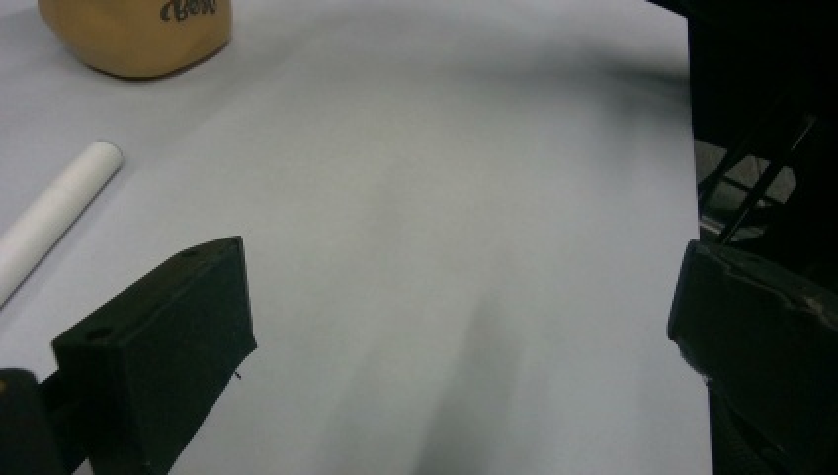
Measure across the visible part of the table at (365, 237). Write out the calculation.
True size ≈ 28.0 cm
Edges: (66, 237), (694, 237)
Size in the image = 694 - 66 = 628 px
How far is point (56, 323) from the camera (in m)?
0.135
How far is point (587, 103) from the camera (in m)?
0.286
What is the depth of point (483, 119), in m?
0.250
